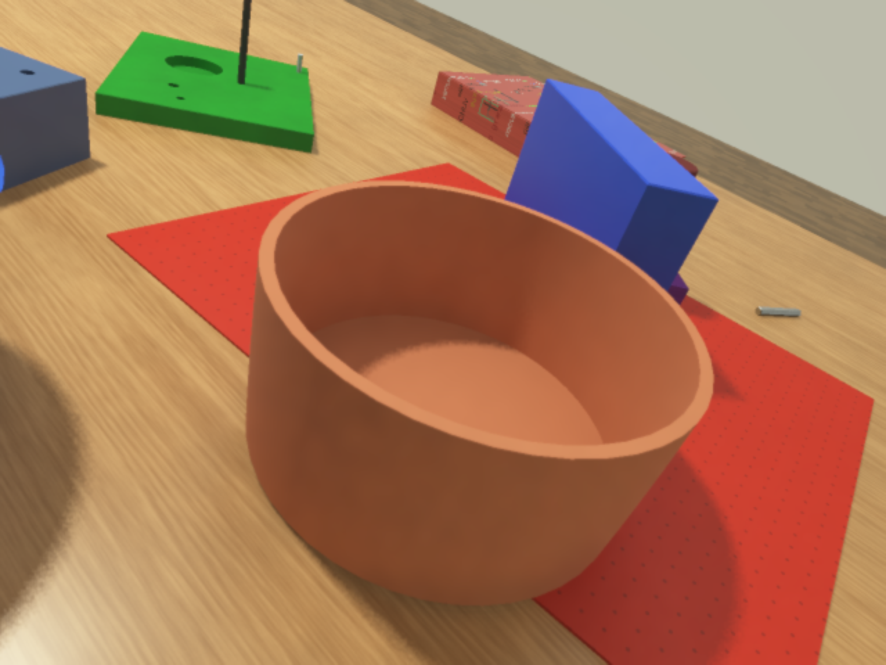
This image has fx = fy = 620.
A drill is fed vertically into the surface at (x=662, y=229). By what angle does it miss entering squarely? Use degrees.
90°
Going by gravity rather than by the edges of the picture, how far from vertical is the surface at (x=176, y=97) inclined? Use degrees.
89°
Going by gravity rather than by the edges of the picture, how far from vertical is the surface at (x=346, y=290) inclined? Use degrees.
2°
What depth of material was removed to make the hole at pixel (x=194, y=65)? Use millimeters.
8 millimetres
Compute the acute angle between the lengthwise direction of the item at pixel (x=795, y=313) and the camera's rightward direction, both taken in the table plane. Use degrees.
18°
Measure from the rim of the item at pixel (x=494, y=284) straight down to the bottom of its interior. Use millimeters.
64 millimetres
